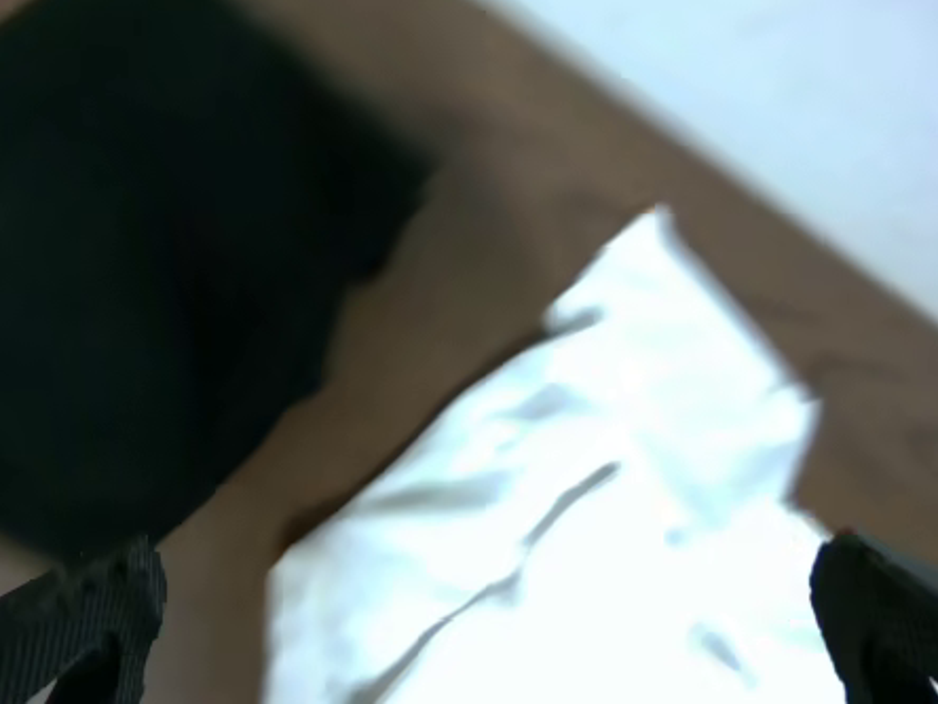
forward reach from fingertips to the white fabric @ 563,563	7.2 in
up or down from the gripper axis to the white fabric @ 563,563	Down
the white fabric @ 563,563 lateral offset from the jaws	Right 1.4 in
